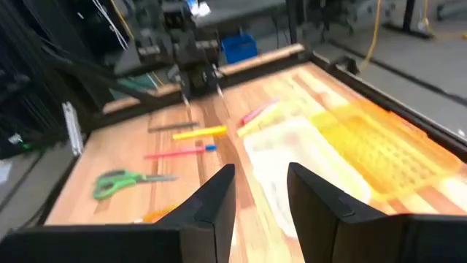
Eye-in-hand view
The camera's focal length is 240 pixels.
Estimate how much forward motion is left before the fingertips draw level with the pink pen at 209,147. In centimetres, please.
37.8
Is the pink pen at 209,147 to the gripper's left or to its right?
left
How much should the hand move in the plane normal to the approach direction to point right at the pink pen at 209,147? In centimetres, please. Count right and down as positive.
[-7.3, 15.8]
